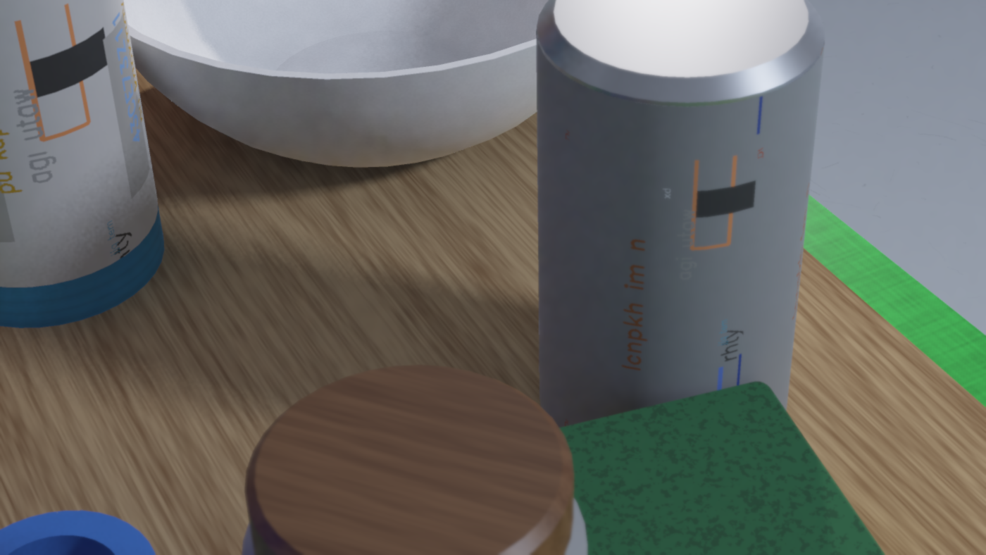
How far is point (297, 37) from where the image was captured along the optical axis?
0.633 m

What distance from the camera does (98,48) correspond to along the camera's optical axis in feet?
1.564

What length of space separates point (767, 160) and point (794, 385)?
10.7cm

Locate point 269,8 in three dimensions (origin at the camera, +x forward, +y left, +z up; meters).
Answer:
(0.636, 0.081, 0.097)

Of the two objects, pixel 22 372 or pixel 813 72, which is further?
pixel 22 372

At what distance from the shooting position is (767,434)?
0.417 m

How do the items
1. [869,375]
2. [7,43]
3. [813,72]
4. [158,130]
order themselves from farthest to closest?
[158,130] → [869,375] → [7,43] → [813,72]

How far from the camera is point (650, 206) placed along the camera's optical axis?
398 millimetres

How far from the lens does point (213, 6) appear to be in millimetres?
623

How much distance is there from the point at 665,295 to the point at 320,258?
0.155 metres

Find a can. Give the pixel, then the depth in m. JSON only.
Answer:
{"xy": [670, 196], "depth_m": 0.396}

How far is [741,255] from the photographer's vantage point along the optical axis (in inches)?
16.10

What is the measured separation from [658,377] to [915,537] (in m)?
0.077

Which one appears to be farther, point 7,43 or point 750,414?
point 7,43

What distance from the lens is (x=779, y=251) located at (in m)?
0.417

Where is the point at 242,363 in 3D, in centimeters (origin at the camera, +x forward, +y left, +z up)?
(49.8, 7.1, -2.4)

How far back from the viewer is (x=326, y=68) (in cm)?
61.8

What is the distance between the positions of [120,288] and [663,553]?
0.205 meters
